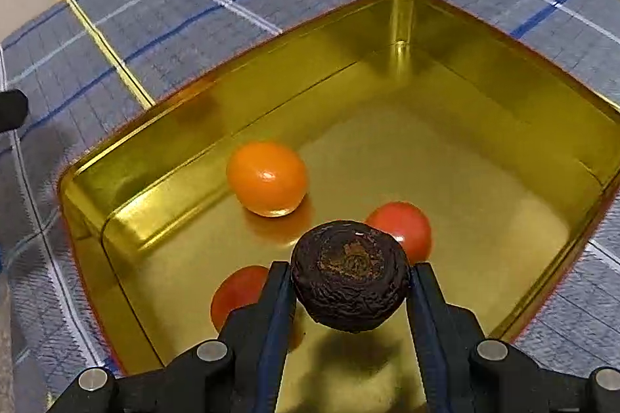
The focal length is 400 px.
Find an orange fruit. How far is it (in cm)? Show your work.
Location: (265, 178)
Endpoints: (226, 179), (307, 179)
Apparent size = 307 − 226 = 81 px
Physical size ≈ 3.8 cm
Depth = focal length × physical size / apparent size = 400 × 3.8 / 81 = 18.8 cm
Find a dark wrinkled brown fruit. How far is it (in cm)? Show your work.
Location: (351, 277)
Endpoints: (292, 277), (409, 277)
Apparent size = 409 − 292 = 117 px
Physical size ≈ 3.2 cm
Depth = focal length × physical size / apparent size = 400 × 3.2 / 117 = 10.9 cm
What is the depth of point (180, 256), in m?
0.184
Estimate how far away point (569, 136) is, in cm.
20.2
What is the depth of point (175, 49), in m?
0.287
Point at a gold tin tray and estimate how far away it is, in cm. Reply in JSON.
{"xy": [490, 41], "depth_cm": 21.3}
